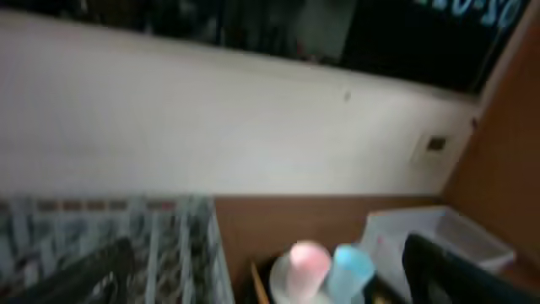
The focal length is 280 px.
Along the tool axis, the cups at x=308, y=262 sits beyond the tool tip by 11 in.
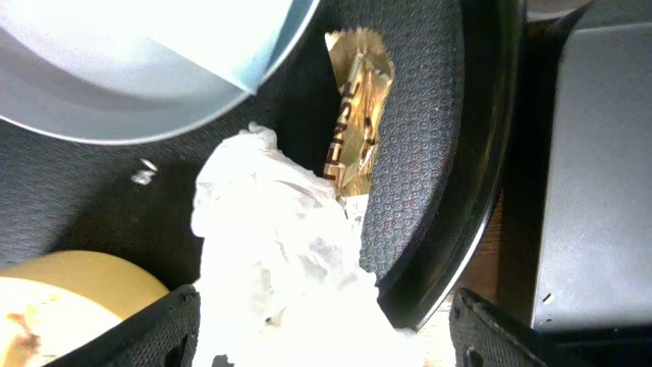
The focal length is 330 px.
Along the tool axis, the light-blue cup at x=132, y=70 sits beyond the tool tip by 3 in.
